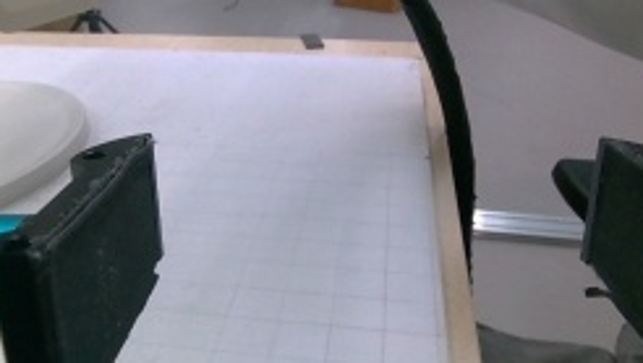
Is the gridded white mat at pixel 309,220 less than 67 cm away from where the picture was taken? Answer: Yes
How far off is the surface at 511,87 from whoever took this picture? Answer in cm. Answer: Around 218.9 cm
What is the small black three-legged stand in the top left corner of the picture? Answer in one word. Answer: Tripod
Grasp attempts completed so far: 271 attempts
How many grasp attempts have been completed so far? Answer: 271 grasp attempts have been completed so far.
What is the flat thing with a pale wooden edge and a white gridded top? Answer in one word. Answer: Table
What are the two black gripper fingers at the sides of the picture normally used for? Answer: They are used to grasp and hold objects.
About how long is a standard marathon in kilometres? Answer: About 42 kilometres
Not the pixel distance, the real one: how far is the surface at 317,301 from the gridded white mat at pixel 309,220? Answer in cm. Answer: Around 6.5 cm
